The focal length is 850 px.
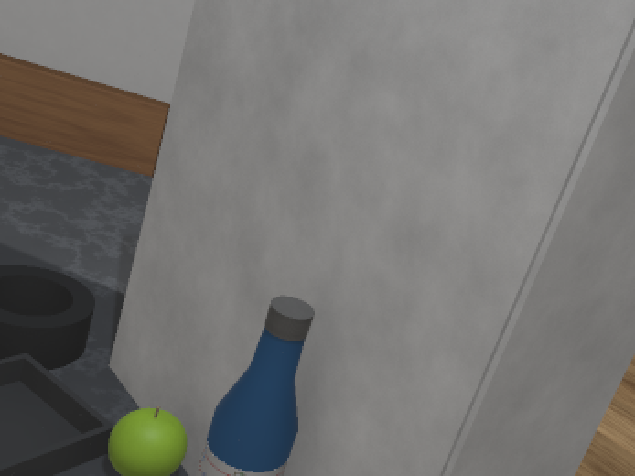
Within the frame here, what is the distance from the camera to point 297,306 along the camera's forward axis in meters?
0.58

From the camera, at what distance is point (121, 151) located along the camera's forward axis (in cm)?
185.3

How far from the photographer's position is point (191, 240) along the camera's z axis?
746 millimetres

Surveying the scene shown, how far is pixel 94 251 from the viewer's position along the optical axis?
1078 millimetres

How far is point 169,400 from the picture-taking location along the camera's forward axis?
2.557ft
